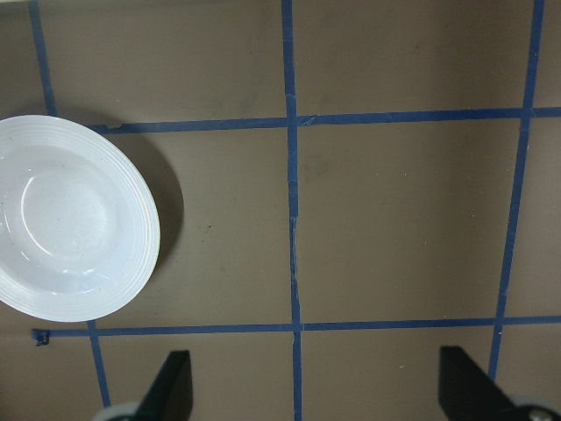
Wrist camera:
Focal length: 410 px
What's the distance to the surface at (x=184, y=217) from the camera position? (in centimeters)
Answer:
approximately 44.4 cm
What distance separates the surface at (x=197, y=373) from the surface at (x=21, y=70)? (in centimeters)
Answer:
approximately 38.9 cm
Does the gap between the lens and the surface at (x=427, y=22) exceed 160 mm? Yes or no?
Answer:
yes
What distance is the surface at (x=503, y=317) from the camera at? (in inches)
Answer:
approximately 18.7 in
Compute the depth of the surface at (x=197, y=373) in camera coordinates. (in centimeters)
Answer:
approximately 50.1 cm
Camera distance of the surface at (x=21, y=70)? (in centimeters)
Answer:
approximately 40.3 cm
